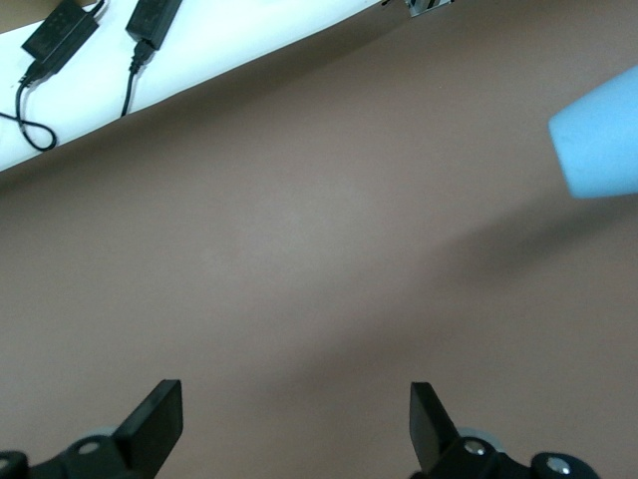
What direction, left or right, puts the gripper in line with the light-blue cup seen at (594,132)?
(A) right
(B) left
A
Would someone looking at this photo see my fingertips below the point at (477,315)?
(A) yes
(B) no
A
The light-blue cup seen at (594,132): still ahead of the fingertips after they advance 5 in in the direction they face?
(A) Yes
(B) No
B
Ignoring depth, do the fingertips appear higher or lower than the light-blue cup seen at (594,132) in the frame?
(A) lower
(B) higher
A
